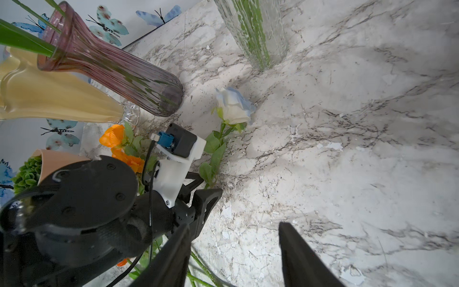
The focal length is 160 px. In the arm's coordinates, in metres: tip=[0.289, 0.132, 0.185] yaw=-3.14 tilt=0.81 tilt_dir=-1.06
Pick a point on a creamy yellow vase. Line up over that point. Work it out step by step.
Creamy yellow vase: at (58, 104)
Spot straight below the gripper: (284, 201)
Offset right in the picture ~ -0.380 m
Offset up in the picture ~ 0.160 m
Picture right, in the arm's axes = (cos(yaw), sin(yaw)) = (cos(-3.14), sin(-3.14)) = (-1.000, -0.002)
Picture up, in the arm's axes = (-sin(yaw), cos(yaw)) = (0.002, -1.000)
Move = offset right * picture right + offset up * picture up = -0.380 * (-1.000, -0.002) + 0.160 * (0.002, -1.000) = (0.380, -0.159) m
Goal = tip + move = (0.289, 0.132) + (0.380, -0.159) = (0.669, -0.027) m
Distance to move = sqrt(0.380**2 + (-0.159)**2) = 0.412 m
Lined up before moving (within 0.02 m)? 0.412 >= 0.02, so no
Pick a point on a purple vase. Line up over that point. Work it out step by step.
Purple vase: at (147, 85)
Spot straight below the gripper: (284, 201)
Offset right in the picture ~ -0.221 m
Offset up in the picture ~ 0.191 m
Picture right, in the arm's axes = (cos(yaw), sin(yaw)) = (cos(-3.14), sin(-3.14)) = (-1.000, -0.002)
Picture up, in the arm's axes = (-sin(yaw), cos(yaw)) = (0.002, -1.000)
Move = offset right * picture right + offset up * picture up = -0.221 * (-1.000, -0.002) + 0.191 * (0.002, -1.000) = (0.221, -0.191) m
Goal = tip + move = (0.289, 0.132) + (0.221, -0.191) = (0.510, -0.059) m
Distance to move = sqrt(0.221**2 + (-0.191)**2) = 0.292 m
Lined up before moving (within 0.02 m)? 0.292 >= 0.02, so no
